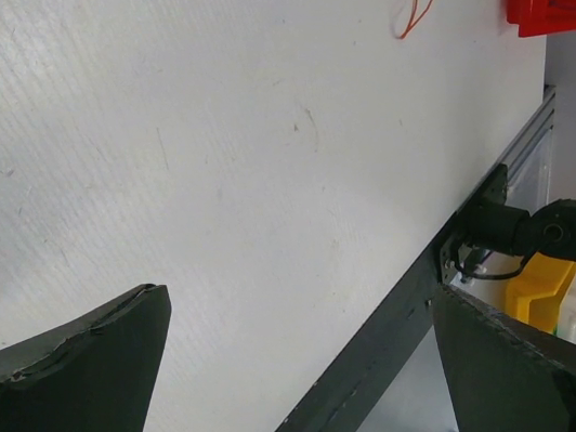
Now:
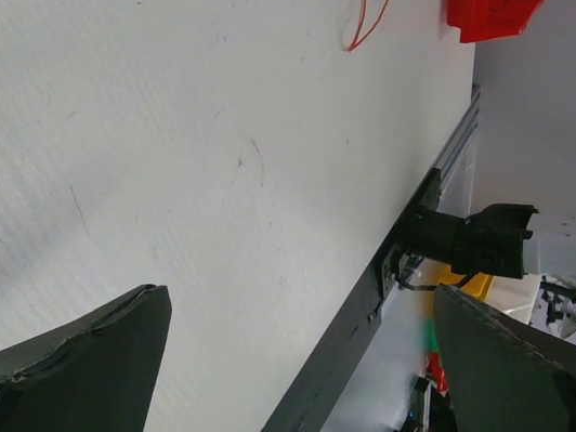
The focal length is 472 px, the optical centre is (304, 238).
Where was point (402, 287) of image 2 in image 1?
[465, 275]
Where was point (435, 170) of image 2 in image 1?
[502, 165]
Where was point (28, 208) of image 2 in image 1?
[126, 138]
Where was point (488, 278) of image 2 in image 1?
[566, 278]
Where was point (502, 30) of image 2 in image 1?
[564, 24]
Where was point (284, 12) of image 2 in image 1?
[336, 1]
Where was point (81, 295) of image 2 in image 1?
[161, 216]
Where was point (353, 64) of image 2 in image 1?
[406, 51]
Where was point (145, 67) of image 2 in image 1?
[217, 39]
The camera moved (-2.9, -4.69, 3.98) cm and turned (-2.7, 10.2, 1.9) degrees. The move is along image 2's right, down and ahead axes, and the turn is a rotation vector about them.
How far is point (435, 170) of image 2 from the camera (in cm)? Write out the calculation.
Same point in image 1: (502, 165)
Lens distortion: small
Without the rotation = (502, 165) rotated by (2.7, -10.2, -1.9) degrees = (408, 142)
Disparity in y = 142 − 170 = -28 px
Pixels from centre = 142 − 238 = -96 px
Depth = (focal length × move down − pixels from centre × move ahead) / disparity = (472 × (-4.69) − (-96) × 3.98) / (-28) = (-2213.68 − (-382.08)) / (-28) = -1831.6 / (-28) = 65.4 cm
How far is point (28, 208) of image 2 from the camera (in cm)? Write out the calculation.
Same point in image 1: (126, 138)
Lens distortion: small
Without the rotation = (126, 138) rotated by (2.7, -10.2, -1.9) degrees = (15, 112)
Disparity in y = 112 − 208 = -96 px
Pixels from centre = 112 − 238 = -126 px
Depth = (focal length × move down − pixels from centre × move ahead) / disparity = (472 × (-4.69) − (-126) × 3.98) / (-96) = (-2213.68 − (-501.48)) / (-96) = -1712.2 / (-96) = 17.8 cm
